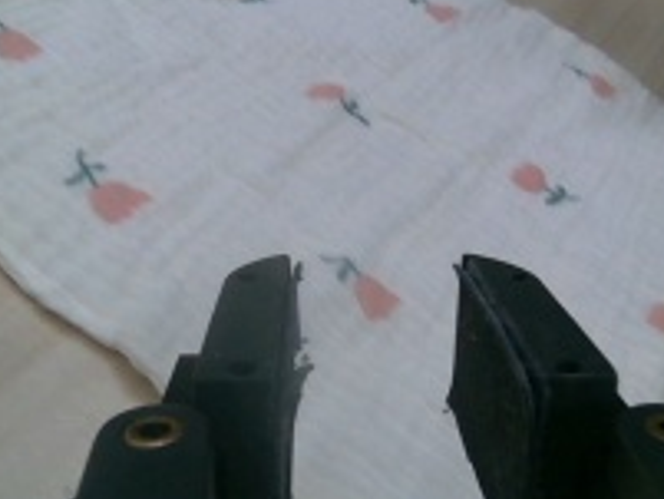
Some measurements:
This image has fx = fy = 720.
Calculate the distance from pixel (57, 143) to the cloth seen at (269, 123). (Unit: metres) No need to be exact.
Answer:
0.07
From this vantage point, how far off is pixel (457, 127)? (Unit: metres) No need to be exact.
Answer:
0.29
Quick one: depth of pixel (14, 266)? (Unit: metres) No need to be exact.
Answer:
0.19
Which one is less deep in the scene, the cloth seen at (269, 123) or pixel (599, 97)?
Answer:
cloth seen at (269, 123)
what is distance of pixel (183, 315) to the camera
(Unit: metres) No need to be exact.
Answer:
0.19
Pixel (256, 216) — depth? (Unit: metres) No need to be exact.
Answer:
0.23
